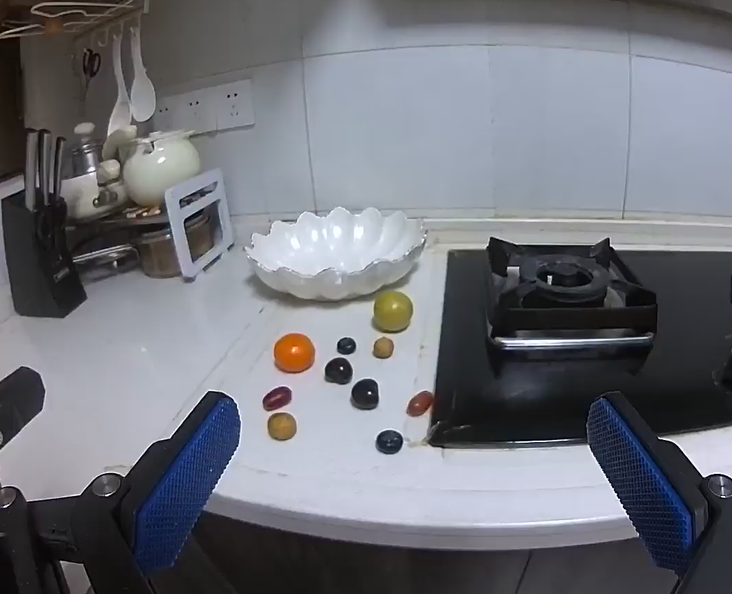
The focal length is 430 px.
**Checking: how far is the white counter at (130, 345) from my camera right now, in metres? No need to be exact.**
0.54

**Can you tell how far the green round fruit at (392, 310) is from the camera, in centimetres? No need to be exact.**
50

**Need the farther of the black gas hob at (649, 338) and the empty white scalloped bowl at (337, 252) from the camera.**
empty white scalloped bowl

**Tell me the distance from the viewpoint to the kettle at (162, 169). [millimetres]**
676

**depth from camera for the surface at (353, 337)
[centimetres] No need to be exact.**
52

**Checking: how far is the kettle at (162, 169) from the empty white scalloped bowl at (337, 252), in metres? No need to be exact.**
0.36

